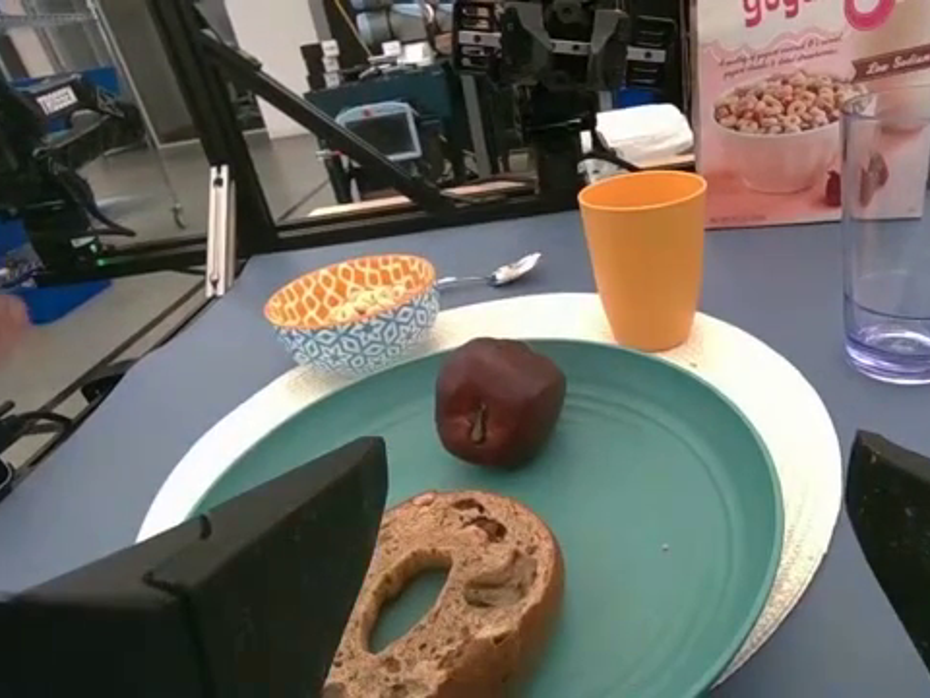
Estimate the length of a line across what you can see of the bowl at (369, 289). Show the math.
Physical size ≈ 10.4 cm
Opposite edges: (282, 341), (437, 290)
Apparent size = √((437 - 282)² + (341 - 290)²) = 163 px
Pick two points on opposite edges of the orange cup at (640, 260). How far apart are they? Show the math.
Physical size ≈ 6.8 cm
Opposite edges: (591, 260), (702, 260)
Apparent size = 702 - 591 = 111 px
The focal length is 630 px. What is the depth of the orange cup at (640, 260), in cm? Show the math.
Distance from the camera = focal length · physical size / apparent size = 630 · 6.8 / 111 = 38.6 cm
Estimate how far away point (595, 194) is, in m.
0.41
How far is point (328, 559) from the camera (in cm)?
8.5
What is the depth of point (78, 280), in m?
0.76
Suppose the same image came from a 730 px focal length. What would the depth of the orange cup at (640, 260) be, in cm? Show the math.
Distance from the camera = focal length · physical size / apparent size = 730 · 6.8 / 111 = 44.7 cm
